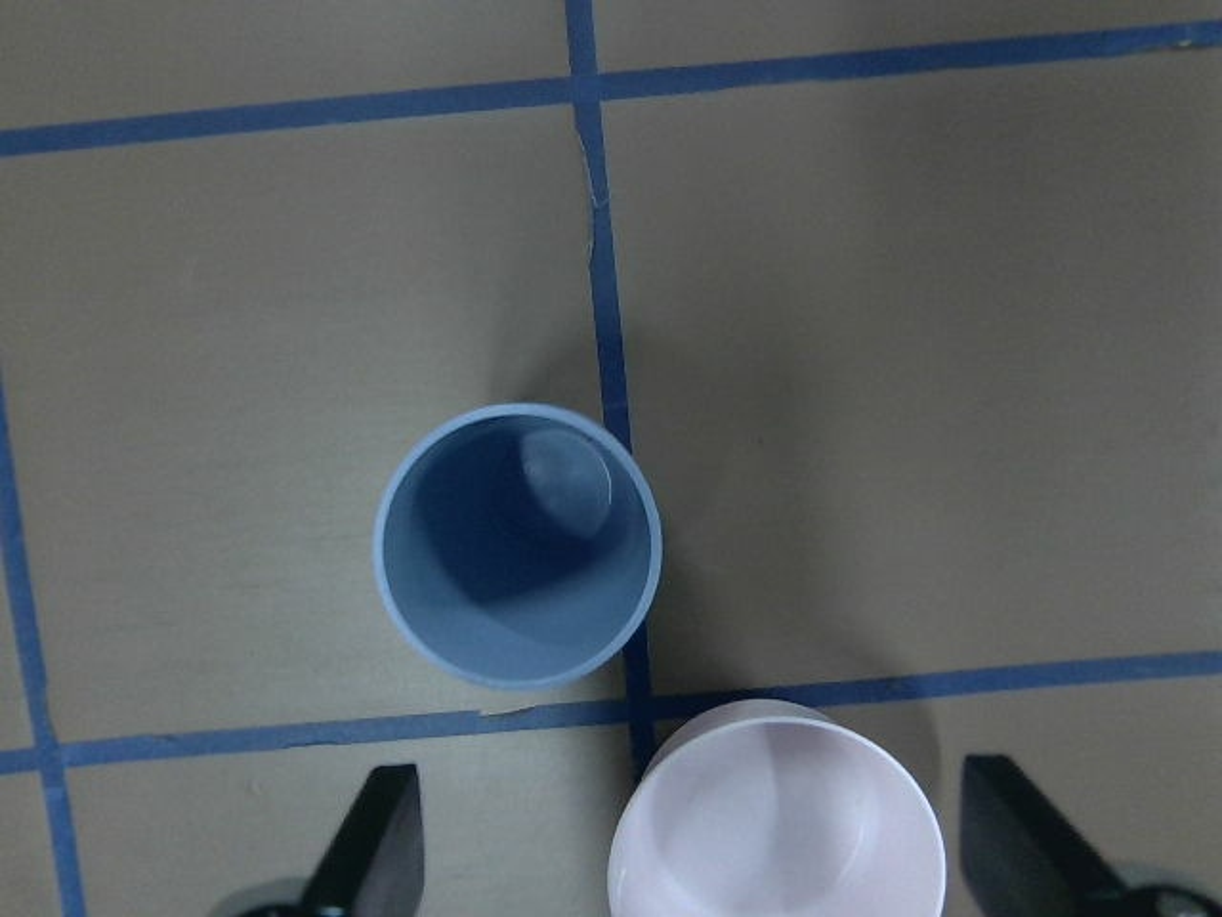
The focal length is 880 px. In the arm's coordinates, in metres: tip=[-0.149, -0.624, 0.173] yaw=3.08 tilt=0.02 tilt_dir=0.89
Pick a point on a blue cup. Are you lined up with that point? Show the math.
Blue cup: pixel (520, 530)
Spot straight below the gripper: (654, 553)
Gap right in the picture ≈ -0.052 m
Gap up in the picture ≈ 0.011 m
Picture right, in the arm's axes = (cos(yaw), sin(yaw)) = (cos(3.08), sin(3.08)) = (-0.998, 0.062)
Picture up, in the arm's axes = (-sin(yaw), cos(yaw)) = (-0.062, -0.998)
Move = gap right · picture right + gap up · picture up = -0.052 · (-0.998, 0.062) + 0.011 · (-0.062, -0.998) = (0.051, -0.014) m
New position = tip + move = (-0.149, -0.624) + (0.051, -0.014) = (-0.098, -0.638) m
Length of the move = √(0.051² + (-0.014)²) = 0.053 m
Lined up (within 0.02 m)? 0.053 ≥ 0.02, so no
